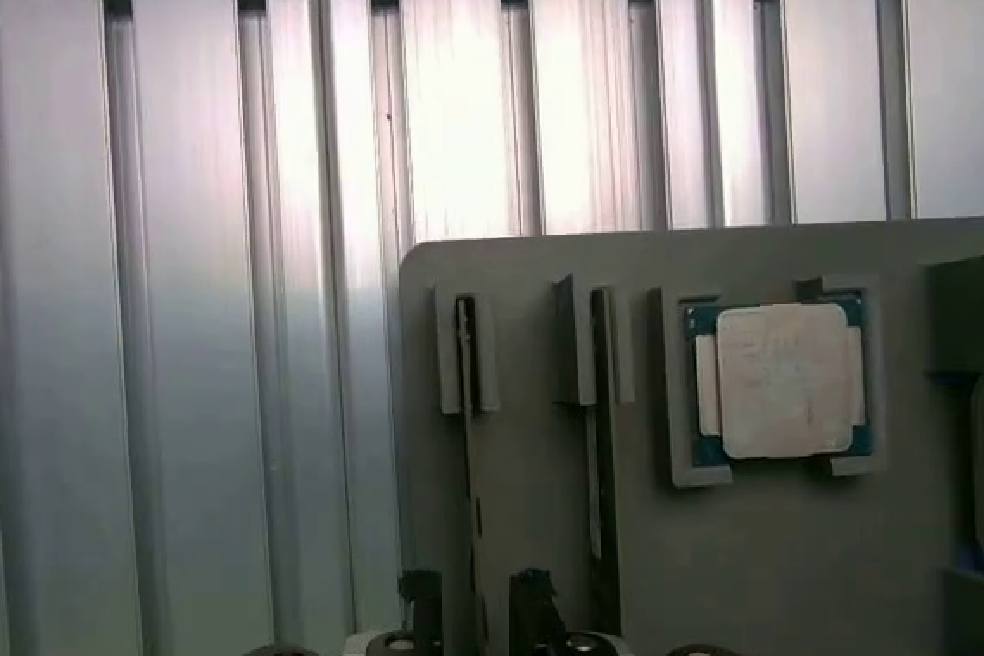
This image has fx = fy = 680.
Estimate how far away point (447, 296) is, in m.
0.18
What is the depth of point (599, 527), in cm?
19.3
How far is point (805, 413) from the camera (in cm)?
19.2
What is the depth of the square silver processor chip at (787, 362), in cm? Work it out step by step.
True size ≈ 4.4 cm
Edges: (783, 304), (794, 457)
Apparent size = √((794 - 783)² + (457 - 304)²) = 153 px
Depth = focal length × true size / apparent size = 680 × 4.4 / 153 = 19.6 cm
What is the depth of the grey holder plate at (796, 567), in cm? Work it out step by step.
True size ≈ 17.2 cm
Edges: (407, 494), (967, 488)
Apparent size = √((967 - 407)² + (494 - 488)²) = 560 px
Depth = focal length × true size / apparent size = 680 × 17.2 / 560 = 20.9 cm
